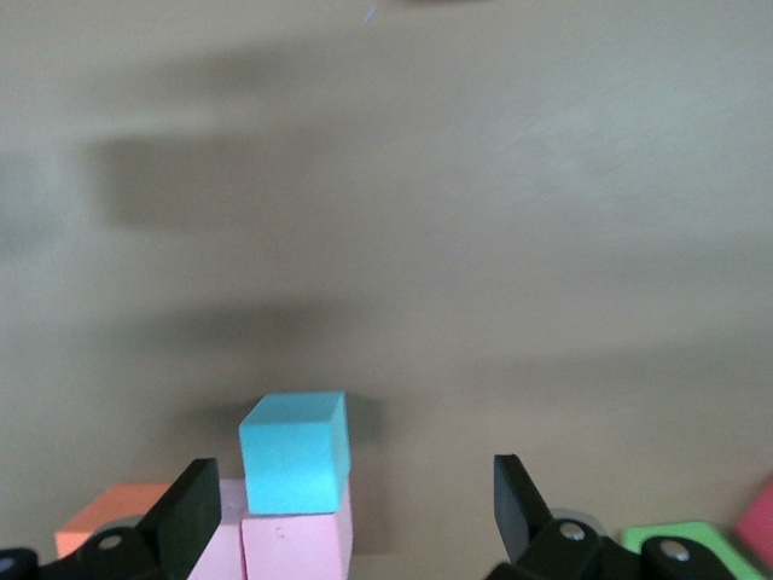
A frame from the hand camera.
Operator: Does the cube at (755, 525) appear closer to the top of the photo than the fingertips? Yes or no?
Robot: no
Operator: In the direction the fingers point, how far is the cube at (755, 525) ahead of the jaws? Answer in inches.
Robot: 6.0 inches
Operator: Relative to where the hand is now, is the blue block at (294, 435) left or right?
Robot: left
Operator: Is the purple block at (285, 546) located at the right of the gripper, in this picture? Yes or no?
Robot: no
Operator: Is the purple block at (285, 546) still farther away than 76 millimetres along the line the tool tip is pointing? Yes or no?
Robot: yes
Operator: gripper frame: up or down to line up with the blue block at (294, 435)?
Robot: down
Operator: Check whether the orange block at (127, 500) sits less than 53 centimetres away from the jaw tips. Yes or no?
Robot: yes
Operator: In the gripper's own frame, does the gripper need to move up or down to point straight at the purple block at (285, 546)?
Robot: down
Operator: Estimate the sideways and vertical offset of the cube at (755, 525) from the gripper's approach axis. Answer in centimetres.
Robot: 27.4 centimetres right, 12.6 centimetres down
